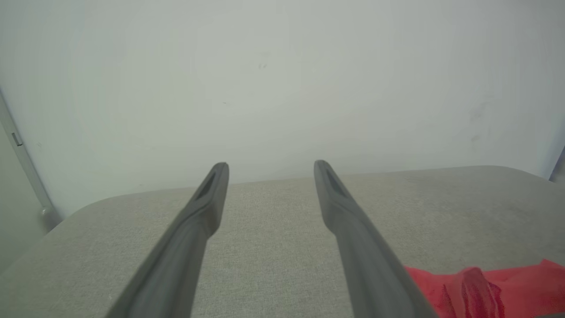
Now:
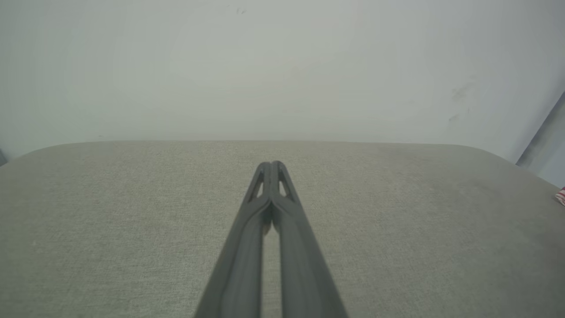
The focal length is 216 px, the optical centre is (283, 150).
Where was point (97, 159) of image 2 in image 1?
[149, 211]
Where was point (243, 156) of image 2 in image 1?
[278, 197]
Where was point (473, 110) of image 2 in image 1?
[495, 127]
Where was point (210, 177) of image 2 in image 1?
[252, 222]
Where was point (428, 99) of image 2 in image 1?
[447, 121]
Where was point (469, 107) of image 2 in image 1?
[490, 125]
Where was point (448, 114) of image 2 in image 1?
[470, 133]
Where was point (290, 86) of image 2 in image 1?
[311, 124]
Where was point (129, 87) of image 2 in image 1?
[167, 139]
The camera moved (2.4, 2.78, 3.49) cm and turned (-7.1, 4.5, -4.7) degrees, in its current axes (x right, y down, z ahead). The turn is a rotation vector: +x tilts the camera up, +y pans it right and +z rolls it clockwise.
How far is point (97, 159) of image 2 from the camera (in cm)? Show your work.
Same point in image 1: (149, 211)
Lens distortion: too large to triangulate
Depth ~ 35.3 cm
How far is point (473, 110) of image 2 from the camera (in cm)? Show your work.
Same point in image 1: (495, 127)
Lens distortion: too large to triangulate
Depth ~ 76.9 cm
